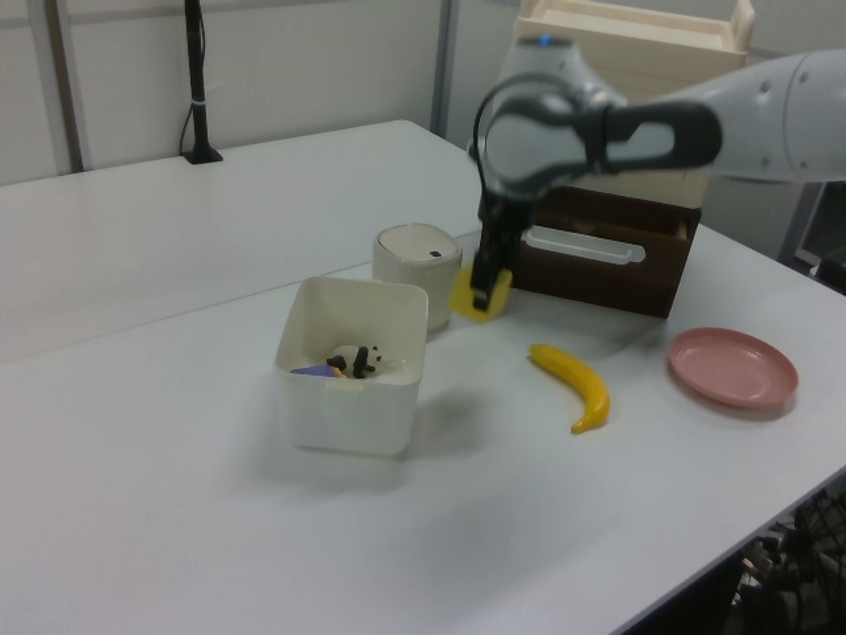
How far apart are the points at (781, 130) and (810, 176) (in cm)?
4.9
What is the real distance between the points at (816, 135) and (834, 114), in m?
0.02
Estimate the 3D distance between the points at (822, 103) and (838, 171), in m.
0.06
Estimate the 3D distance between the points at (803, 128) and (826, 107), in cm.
2.4
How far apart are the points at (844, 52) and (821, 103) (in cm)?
5.5
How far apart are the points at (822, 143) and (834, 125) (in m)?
0.02
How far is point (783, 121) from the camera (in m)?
0.67
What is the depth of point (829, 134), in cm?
64.0
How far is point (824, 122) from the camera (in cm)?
64.0
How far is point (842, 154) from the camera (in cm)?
64.3
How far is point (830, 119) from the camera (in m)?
0.64
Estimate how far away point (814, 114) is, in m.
0.64
